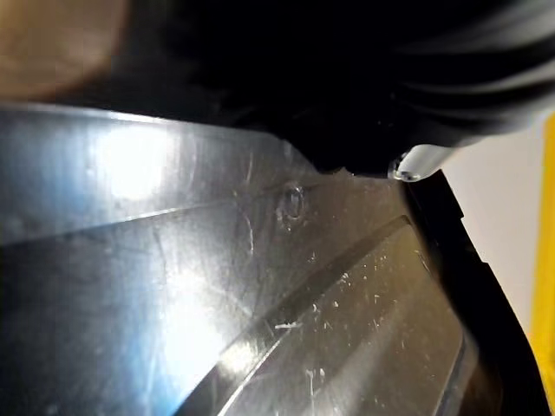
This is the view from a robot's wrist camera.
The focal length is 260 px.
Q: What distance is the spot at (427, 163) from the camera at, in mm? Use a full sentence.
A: The camera sees the spot at (427, 163) at a depth of 116 millimetres.
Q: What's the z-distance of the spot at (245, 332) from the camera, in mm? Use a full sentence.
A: The distance from the camera to the spot at (245, 332) is 83 millimetres.
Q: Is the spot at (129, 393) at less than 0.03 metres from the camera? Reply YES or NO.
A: NO
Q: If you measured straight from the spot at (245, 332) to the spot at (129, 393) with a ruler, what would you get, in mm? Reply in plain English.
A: Straight-line distance, the spot at (245, 332) to the spot at (129, 393): 35 millimetres.
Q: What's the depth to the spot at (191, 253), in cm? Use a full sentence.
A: The spot at (191, 253) appears at a camera distance of 9 centimetres.
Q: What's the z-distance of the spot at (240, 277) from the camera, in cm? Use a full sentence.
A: The distance between the lens and the spot at (240, 277) is 10 centimetres.
